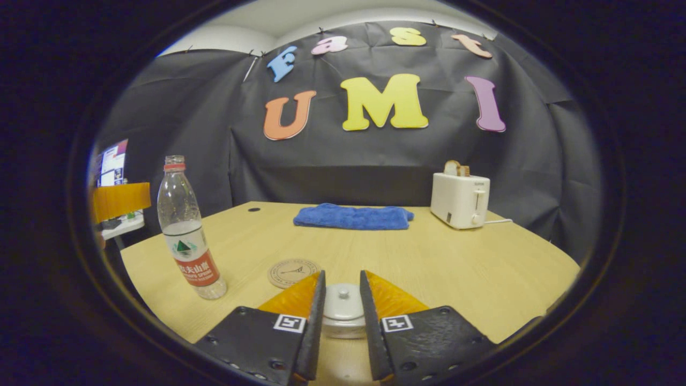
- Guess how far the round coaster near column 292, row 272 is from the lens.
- 0.281 m
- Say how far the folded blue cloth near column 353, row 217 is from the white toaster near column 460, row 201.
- 0.331 m
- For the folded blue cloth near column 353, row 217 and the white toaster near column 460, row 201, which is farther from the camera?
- The folded blue cloth
